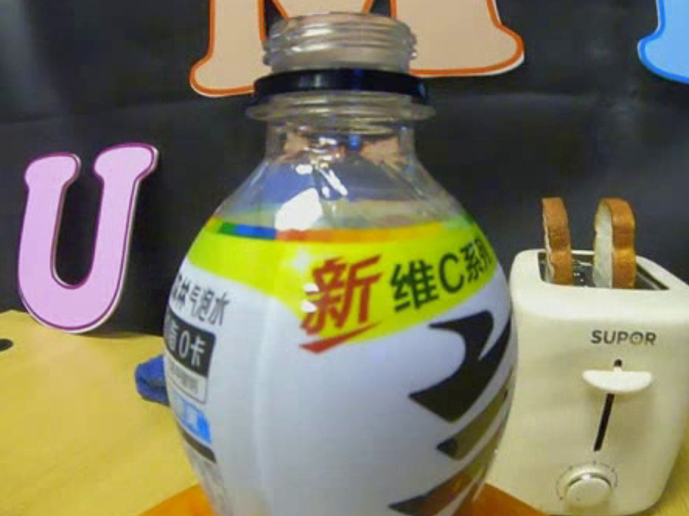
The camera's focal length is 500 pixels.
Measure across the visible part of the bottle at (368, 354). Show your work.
Physical size: about 5.2 cm
Opposite edges: (165, 354), (514, 354)
Size in pixels = 514 - 165 = 349 px
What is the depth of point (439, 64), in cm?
47.3
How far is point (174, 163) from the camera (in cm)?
56.3
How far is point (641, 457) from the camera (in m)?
0.219
